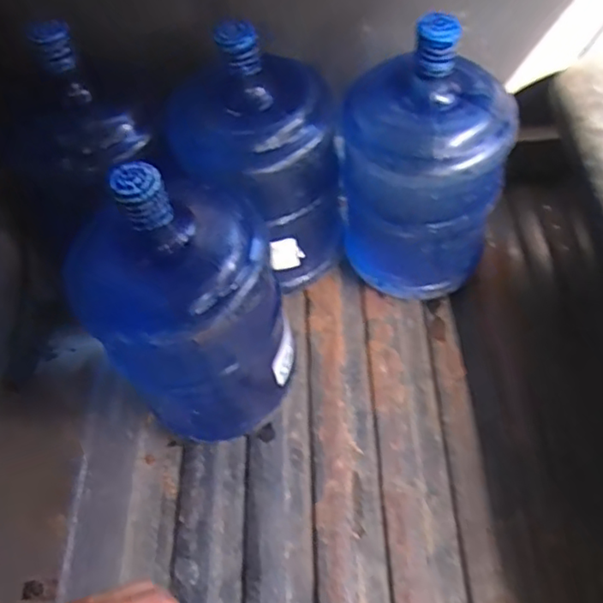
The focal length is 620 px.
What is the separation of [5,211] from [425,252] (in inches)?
25.46

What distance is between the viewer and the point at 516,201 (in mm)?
1197

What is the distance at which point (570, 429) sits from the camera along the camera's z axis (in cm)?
92.4

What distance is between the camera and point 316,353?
3.457 feet

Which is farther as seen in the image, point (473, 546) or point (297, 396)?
point (297, 396)

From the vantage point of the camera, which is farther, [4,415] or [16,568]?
[4,415]

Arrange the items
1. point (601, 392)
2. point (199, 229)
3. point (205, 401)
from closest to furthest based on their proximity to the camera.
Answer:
point (199, 229) → point (205, 401) → point (601, 392)

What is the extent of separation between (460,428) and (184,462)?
0.44 metres

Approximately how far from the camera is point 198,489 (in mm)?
962

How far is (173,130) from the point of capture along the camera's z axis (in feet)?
2.96

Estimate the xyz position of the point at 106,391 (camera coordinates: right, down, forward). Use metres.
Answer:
(-0.291, 0.135, 0.946)

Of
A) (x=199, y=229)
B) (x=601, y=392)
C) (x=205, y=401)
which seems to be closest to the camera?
(x=199, y=229)

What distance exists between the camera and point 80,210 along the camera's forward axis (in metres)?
0.95

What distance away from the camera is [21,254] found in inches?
40.45

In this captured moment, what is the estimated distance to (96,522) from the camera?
87.4cm

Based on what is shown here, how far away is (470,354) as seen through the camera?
1.03 meters

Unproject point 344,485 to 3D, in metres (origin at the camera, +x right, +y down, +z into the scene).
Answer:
(0.067, 0.281, 0.945)

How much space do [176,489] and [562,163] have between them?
2.992 feet

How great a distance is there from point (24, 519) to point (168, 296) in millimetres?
347

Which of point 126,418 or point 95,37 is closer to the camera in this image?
point 126,418

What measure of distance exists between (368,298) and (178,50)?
0.59 metres

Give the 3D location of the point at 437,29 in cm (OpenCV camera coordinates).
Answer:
(16.7, -33.5, 74.4)

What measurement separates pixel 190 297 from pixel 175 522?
409 mm
